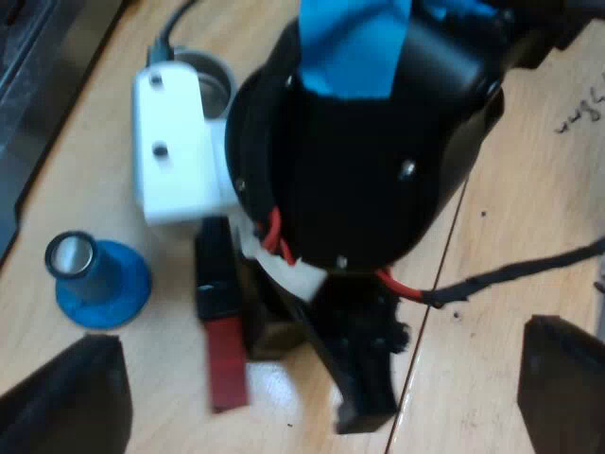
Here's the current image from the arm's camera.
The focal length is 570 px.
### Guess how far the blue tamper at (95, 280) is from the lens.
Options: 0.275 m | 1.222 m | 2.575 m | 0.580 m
0.275 m

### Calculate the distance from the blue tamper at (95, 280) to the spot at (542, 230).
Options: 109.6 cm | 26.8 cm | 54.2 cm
26.8 cm

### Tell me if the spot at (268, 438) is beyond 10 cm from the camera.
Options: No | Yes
Yes

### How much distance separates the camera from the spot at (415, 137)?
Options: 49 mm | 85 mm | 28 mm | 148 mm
148 mm

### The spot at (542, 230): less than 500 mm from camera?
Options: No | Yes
Yes

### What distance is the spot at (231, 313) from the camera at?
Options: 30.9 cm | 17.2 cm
30.9 cm

